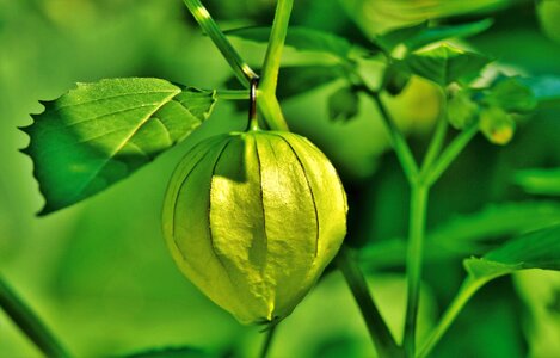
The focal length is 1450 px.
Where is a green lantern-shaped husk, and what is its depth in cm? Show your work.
Pixel: (254, 221)
Endpoints: (247, 321), (259, 130)
Size in the image = √((259 − 247)² + (321 − 130)²) = 191 px
True size ≈ 3.8 cm
Distance from the camera = focal length × true size ÷ size in the image = 1450 × 3.8 ÷ 191 = 28.8 cm
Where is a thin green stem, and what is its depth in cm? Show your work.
Pixel: (398, 140)
Endpoints: (371, 91), (414, 180)
Size in the image = √((414 − 371)² + (180 − 91)²) = 99 px
True size ≈ 2.4 cm
Distance from the camera = focal length × true size ÷ size in the image = 1450 × 2.4 ÷ 99 = 35.2 cm
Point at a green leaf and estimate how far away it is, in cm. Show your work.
Pixel: (108, 133)
Endpoints: (34, 171), (213, 92)
Size in the image = √((213 − 34)² + (171 − 92)²) = 196 px
True size ≈ 3.6 cm
Distance from the camera = focal length × true size ÷ size in the image = 1450 × 3.6 ÷ 196 = 26.6 cm
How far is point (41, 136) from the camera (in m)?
0.265
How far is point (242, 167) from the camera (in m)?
0.288
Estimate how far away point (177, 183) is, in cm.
29.4
